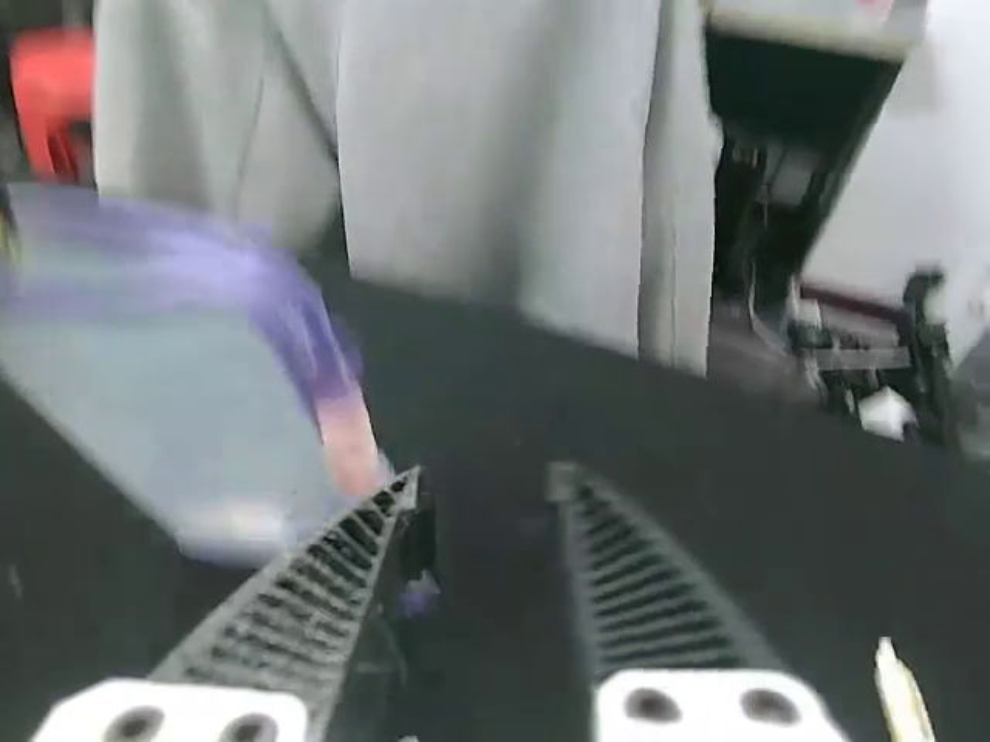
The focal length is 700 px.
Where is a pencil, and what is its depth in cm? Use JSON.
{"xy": [899, 687], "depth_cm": 31.9}
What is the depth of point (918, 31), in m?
1.18
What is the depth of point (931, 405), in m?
1.06
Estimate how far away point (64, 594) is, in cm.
34.3
